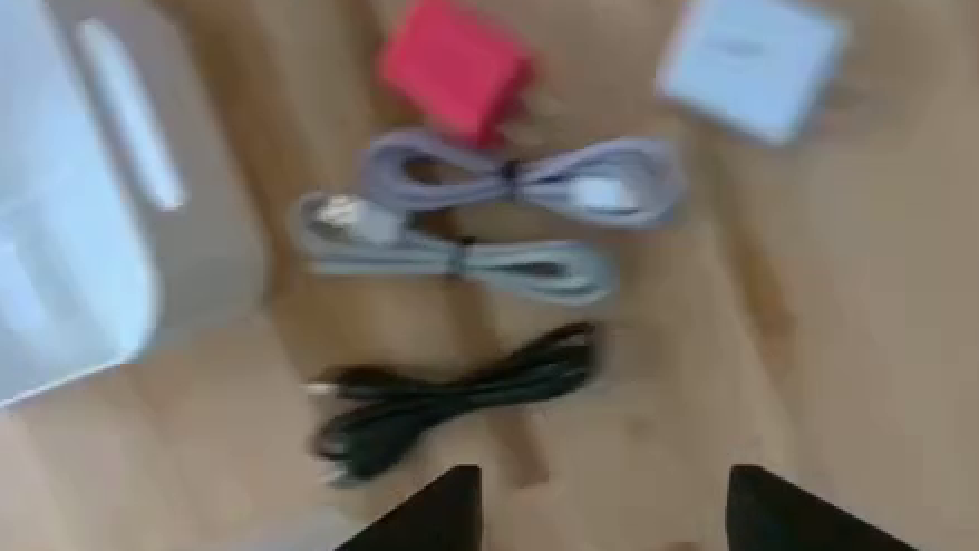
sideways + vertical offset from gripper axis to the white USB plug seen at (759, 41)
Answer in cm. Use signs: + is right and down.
(5.2, -7.7)
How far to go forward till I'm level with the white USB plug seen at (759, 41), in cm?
14.5
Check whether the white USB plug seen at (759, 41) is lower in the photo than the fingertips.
no
